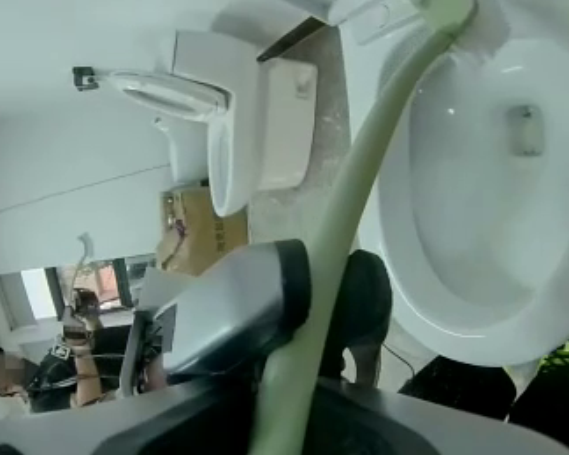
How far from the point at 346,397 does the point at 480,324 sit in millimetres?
291

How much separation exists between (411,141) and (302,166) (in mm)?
868

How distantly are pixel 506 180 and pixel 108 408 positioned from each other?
59.1 cm

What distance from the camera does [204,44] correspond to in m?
0.86

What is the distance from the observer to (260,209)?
1.83 m

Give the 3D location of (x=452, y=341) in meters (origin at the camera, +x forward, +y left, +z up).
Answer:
(0.279, -0.208, -0.137)

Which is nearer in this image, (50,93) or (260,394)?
(260,394)

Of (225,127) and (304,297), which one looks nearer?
(304,297)

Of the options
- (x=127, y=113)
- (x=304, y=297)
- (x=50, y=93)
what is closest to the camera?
(x=304, y=297)

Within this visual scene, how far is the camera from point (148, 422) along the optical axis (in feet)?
0.19

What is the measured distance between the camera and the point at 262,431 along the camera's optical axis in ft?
0.26

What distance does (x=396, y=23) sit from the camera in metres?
0.30

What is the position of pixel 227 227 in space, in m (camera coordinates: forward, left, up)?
(1.996, 0.435, 0.003)

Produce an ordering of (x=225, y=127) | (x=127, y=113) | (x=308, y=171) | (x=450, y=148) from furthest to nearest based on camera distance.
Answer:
(x=127, y=113), (x=308, y=171), (x=225, y=127), (x=450, y=148)

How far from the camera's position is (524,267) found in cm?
32.6

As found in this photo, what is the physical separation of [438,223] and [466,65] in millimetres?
267

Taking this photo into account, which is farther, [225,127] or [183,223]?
[183,223]

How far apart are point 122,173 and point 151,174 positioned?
32.1 cm

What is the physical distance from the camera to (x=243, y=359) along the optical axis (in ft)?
0.28

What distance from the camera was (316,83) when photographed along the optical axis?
1.16m

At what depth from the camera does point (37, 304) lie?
2647 mm

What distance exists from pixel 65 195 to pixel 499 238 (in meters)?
3.32

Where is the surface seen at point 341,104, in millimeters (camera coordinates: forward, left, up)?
(1046, -235, 510)
